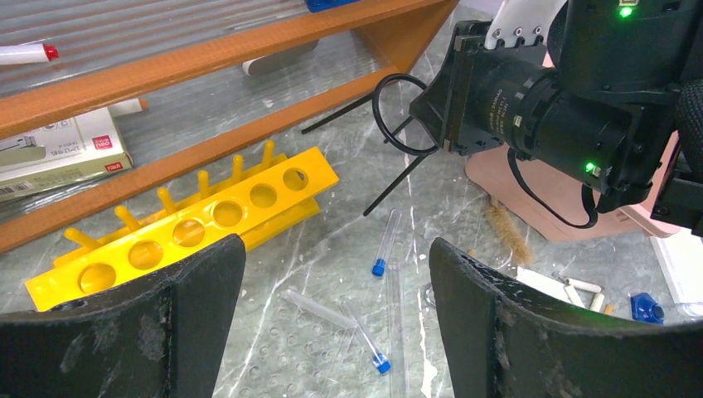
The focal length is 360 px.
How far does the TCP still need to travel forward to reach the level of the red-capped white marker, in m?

0.114 m along the approach axis.

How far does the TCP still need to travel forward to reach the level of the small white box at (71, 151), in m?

0.135 m along the approach axis.

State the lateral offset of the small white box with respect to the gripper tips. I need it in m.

Close to 0.227 m left.

